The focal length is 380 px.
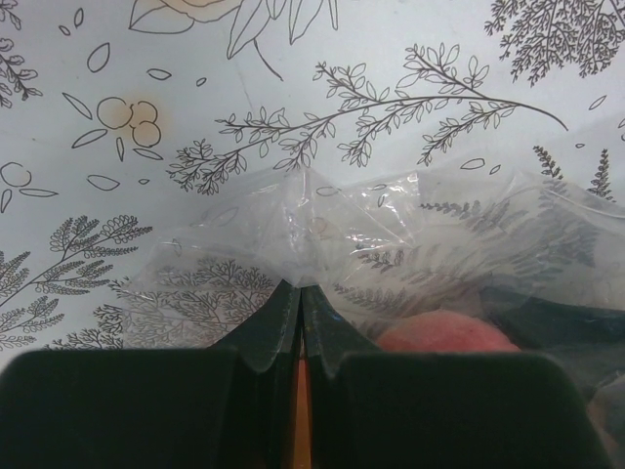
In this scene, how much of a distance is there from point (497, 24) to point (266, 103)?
70 mm

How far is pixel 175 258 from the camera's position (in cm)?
13.7

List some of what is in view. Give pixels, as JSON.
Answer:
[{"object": "clear film", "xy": [303, 239]}, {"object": "peach", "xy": [444, 332]}]

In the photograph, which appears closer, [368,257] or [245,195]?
[245,195]

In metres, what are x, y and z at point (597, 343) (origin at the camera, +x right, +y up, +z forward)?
(0.104, -0.037, 0.135)

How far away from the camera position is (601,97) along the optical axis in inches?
4.91

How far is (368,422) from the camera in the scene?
3.0 centimetres

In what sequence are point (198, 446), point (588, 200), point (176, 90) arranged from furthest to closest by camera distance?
point (588, 200) → point (176, 90) → point (198, 446)

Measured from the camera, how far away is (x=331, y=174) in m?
0.13

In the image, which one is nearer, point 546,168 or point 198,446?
point 198,446

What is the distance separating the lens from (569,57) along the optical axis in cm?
11.6

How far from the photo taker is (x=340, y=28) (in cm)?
10.3

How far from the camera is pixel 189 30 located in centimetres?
9.8

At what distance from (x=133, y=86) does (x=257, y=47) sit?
35mm

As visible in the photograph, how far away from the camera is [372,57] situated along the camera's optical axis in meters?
0.11

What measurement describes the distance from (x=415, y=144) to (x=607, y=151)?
0.07m

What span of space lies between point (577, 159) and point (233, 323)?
145 millimetres

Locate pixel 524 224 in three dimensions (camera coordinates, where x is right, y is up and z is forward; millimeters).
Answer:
(87, 5, 151)
